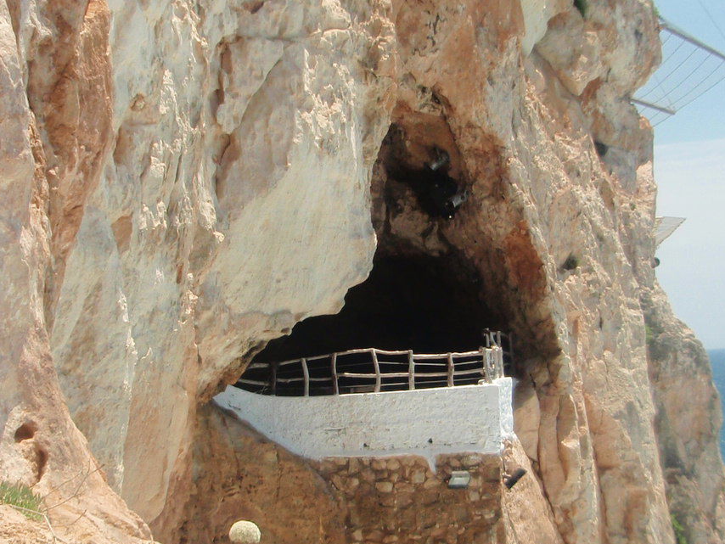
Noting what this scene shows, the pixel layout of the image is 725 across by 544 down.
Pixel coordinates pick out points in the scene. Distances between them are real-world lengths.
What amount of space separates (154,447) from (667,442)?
14378 mm

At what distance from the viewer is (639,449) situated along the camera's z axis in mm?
20469

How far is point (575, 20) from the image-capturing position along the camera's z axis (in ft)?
70.0

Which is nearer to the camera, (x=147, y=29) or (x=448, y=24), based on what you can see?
(x=147, y=29)

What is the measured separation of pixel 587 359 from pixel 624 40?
21.4 feet

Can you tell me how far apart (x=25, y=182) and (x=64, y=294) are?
220cm

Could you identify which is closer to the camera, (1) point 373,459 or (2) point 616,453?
(1) point 373,459

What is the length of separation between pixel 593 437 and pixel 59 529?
14093 millimetres

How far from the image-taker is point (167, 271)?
11583 millimetres

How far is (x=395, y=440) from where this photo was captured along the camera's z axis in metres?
15.5

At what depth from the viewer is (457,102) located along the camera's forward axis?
17700mm

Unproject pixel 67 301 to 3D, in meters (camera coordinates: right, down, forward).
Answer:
(-2.30, 0.24, 9.68)

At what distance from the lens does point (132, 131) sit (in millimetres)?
10551

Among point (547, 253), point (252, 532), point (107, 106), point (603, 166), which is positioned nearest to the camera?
point (252, 532)

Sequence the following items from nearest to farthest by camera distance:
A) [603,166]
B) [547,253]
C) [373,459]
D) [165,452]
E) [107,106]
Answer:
[107,106] < [165,452] < [373,459] < [547,253] < [603,166]

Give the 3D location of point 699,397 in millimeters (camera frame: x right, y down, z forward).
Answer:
(6842, 2551, 24401)

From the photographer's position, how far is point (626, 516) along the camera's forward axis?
19.9m

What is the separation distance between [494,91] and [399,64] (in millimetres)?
1937

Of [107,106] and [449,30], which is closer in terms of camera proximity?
[107,106]

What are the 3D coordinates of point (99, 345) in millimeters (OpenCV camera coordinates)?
(-2165, 614, 10190)

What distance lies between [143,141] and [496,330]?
10158 millimetres

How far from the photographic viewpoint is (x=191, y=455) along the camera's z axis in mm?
14459

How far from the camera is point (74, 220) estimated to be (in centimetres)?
891
